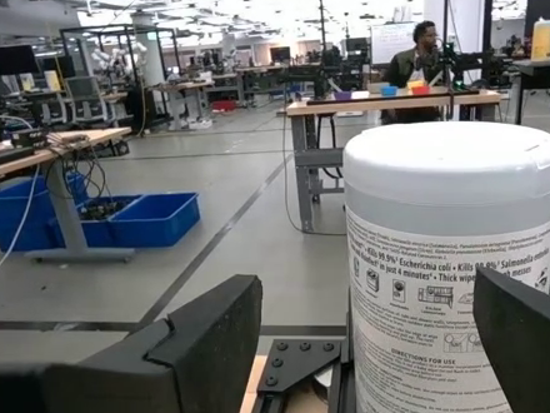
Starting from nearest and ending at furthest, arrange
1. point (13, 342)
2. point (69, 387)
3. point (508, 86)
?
point (69, 387), point (13, 342), point (508, 86)

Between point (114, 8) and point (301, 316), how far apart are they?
16.122 feet

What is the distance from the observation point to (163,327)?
7.4 cm

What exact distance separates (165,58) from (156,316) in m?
4.429

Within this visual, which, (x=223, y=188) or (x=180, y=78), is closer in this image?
(x=223, y=188)

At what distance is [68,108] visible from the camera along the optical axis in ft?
14.195

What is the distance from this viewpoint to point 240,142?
4.935m

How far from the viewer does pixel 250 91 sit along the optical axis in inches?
227.80

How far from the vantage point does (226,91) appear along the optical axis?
5.856m

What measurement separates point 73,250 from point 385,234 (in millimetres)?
2786

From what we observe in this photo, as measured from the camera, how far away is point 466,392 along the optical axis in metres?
0.181

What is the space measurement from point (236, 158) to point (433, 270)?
423.9cm

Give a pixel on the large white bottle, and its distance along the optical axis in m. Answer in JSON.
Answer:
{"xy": [455, 269], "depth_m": 0.163}

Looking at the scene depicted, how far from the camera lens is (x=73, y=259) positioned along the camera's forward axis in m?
2.656

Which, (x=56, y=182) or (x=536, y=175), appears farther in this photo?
(x=56, y=182)

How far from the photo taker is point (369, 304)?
7.76 inches

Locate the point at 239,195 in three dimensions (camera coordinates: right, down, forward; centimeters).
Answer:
(-27.8, -8.6, 336.1)

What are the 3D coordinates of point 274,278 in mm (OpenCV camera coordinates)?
(3, 370, 2097)
